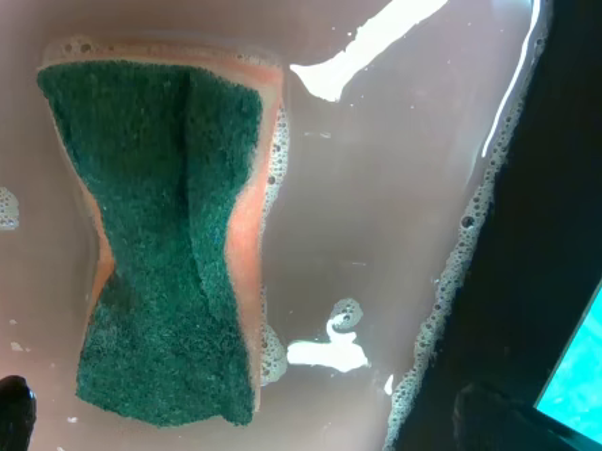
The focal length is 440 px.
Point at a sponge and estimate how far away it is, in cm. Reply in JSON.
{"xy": [164, 107], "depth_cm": 8.8}
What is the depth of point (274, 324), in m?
0.14
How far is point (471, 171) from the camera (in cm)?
11.8
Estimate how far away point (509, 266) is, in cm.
11.2
